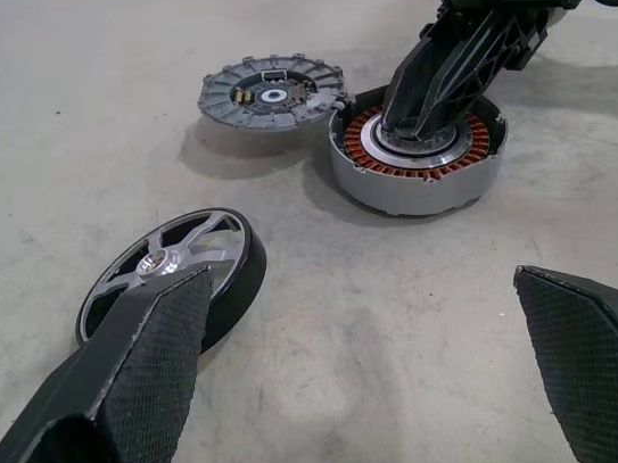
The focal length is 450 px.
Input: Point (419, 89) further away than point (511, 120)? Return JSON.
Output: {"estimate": false}
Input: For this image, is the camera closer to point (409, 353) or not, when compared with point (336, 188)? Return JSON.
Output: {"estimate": true}
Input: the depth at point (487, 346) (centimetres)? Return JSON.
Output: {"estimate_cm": 17.2}
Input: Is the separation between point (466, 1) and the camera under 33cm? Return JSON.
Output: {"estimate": true}
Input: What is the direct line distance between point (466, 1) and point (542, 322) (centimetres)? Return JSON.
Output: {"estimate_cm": 19.6}
